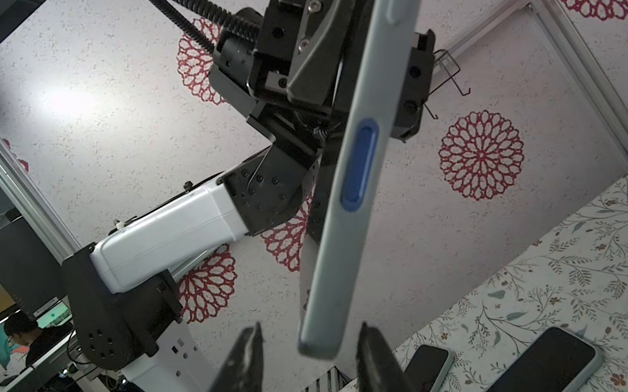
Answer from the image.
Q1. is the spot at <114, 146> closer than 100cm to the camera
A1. Yes.

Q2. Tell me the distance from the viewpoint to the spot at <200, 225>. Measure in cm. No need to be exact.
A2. Roughly 32cm.

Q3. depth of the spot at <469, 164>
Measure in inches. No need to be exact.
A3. Roughly 27in.

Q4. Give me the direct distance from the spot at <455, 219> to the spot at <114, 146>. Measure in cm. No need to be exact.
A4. Roughly 72cm.

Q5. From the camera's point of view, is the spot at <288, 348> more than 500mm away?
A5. Yes.

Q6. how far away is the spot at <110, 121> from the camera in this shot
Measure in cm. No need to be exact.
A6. Roughly 69cm.

